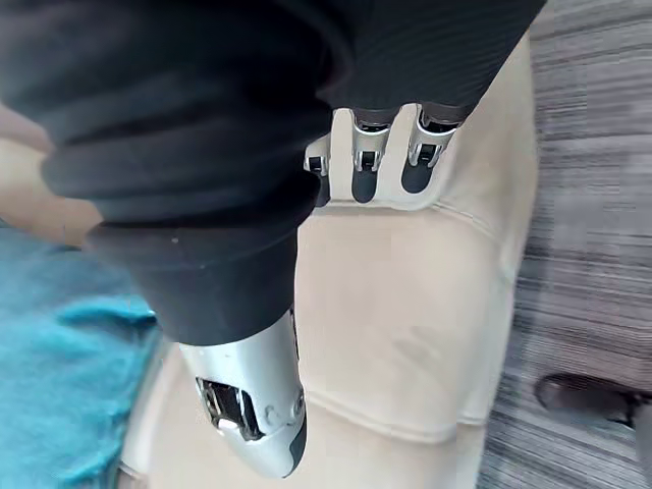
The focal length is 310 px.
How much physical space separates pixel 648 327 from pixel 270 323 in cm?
67.2

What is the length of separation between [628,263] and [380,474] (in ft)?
1.837

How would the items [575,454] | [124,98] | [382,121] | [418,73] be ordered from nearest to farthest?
[124,98]
[418,73]
[382,121]
[575,454]

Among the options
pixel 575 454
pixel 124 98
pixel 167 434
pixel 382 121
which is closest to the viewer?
pixel 124 98

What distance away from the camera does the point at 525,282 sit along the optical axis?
58.7 centimetres

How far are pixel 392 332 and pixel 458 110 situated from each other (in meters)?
0.214

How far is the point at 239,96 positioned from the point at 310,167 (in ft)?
0.348

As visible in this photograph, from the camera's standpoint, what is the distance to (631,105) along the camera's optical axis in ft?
1.848

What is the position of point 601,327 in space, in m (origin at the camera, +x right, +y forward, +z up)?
(0.471, 0.506, -0.117)

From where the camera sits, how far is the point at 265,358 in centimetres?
7.0

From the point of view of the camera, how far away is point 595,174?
0.569m

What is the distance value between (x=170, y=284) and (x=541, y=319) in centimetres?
66.9

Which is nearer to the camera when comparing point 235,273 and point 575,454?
point 235,273

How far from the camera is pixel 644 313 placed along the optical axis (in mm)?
481

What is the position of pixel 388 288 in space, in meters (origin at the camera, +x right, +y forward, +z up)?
(0.067, 0.290, -0.030)

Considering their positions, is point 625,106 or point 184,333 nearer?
point 184,333

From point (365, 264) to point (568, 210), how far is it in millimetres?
517

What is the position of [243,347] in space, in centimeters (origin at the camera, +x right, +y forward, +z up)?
(-1.6, 6.7, -2.0)

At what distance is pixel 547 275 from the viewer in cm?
57.1

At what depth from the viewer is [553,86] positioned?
66.0cm

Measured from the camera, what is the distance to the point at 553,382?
52.1 centimetres

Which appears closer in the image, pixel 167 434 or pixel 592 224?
pixel 167 434

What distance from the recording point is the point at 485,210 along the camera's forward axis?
0.316m
